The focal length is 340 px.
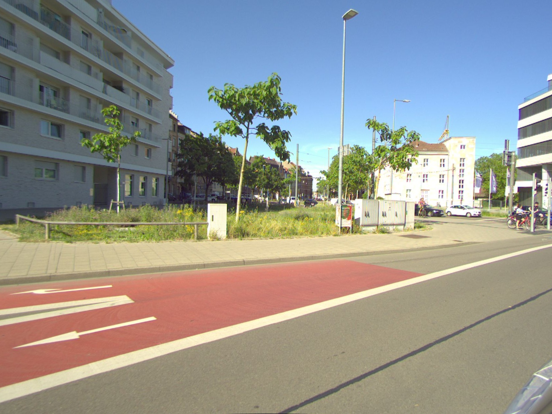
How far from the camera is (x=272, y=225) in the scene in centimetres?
1324

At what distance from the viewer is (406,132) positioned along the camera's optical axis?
20.3 meters

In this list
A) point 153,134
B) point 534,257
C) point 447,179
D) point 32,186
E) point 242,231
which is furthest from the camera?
point 447,179

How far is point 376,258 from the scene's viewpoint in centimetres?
911

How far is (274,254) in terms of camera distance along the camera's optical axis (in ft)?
29.1

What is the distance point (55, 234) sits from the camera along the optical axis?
10464mm

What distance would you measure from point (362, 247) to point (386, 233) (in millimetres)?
4051

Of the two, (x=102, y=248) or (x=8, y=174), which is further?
(x=8, y=174)

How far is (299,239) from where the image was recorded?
11.5m

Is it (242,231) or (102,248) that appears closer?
(102,248)

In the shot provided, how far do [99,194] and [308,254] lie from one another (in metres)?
32.0

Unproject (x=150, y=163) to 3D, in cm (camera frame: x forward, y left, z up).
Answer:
(3989, 1473, 495)

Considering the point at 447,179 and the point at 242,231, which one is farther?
the point at 447,179

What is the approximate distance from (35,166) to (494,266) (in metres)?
29.1

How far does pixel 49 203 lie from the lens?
26.3 metres

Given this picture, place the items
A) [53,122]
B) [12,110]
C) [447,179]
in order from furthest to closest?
[447,179] → [53,122] → [12,110]

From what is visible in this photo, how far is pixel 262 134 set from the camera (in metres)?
13.7

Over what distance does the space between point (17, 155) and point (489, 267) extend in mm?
28099

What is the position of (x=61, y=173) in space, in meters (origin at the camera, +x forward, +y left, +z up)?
(27.35, 17.39, 2.62)

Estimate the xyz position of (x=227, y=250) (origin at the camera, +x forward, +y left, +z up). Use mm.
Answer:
(9151, 1308, -1120)

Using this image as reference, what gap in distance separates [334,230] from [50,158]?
23870 millimetres

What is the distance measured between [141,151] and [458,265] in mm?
36149

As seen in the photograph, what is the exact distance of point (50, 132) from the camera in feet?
84.9
